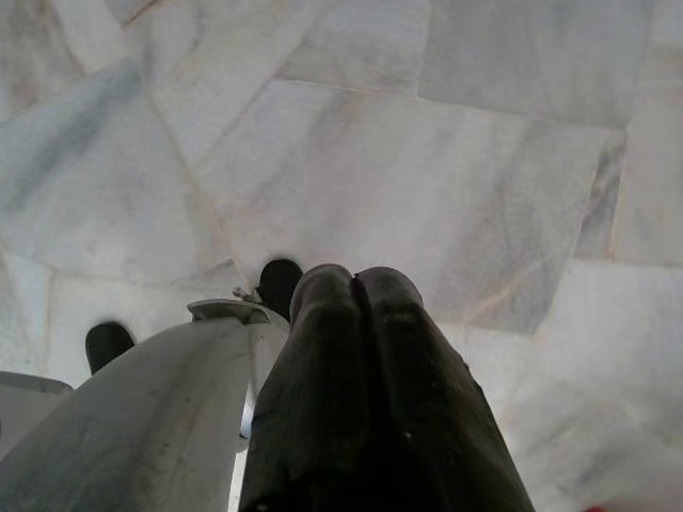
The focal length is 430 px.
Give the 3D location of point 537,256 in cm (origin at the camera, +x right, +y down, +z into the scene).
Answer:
(29.9, 0.4, 64.9)

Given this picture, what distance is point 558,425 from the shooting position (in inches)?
25.90

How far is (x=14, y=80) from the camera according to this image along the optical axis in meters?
0.649

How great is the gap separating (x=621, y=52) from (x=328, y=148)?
46.7cm

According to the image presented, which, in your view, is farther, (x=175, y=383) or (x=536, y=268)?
(x=536, y=268)

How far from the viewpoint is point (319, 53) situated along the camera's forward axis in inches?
25.20

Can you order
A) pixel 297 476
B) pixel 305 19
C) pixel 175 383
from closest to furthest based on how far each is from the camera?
1. pixel 297 476
2. pixel 175 383
3. pixel 305 19

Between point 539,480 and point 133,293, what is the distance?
27.17 inches

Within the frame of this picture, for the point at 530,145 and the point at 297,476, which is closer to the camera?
the point at 297,476

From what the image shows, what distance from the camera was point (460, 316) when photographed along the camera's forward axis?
2.141 feet

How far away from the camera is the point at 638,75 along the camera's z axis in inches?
25.30

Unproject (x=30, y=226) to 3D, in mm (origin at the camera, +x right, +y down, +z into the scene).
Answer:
(-477, -43, 655)

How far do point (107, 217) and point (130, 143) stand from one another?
0.118 m

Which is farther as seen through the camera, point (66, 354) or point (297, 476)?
point (66, 354)

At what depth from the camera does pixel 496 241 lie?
64.8 cm

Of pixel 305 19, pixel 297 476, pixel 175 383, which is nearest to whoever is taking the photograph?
pixel 297 476

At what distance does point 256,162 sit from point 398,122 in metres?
0.223

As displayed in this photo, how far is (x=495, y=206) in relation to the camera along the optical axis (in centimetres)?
64.7

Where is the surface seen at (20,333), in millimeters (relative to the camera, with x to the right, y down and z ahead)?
(-494, 122, 660)

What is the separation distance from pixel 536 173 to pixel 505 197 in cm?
6.0

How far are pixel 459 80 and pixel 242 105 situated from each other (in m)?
0.329

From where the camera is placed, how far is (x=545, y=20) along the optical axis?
63.9 cm

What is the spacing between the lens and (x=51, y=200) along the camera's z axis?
65.4cm
